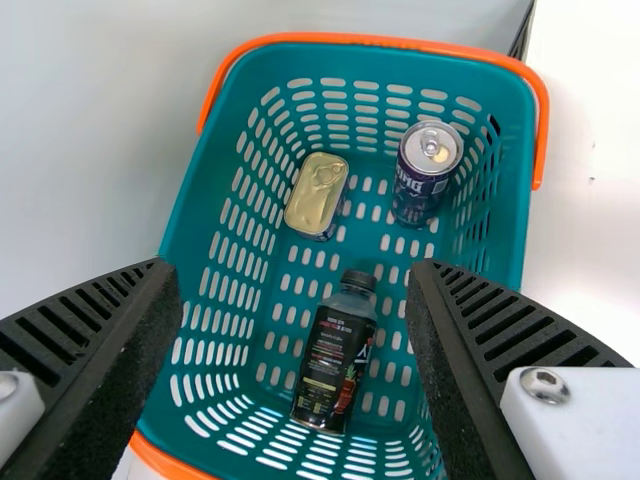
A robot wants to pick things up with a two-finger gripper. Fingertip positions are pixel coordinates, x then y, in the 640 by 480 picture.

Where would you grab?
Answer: [[301, 335], [380, 357]]

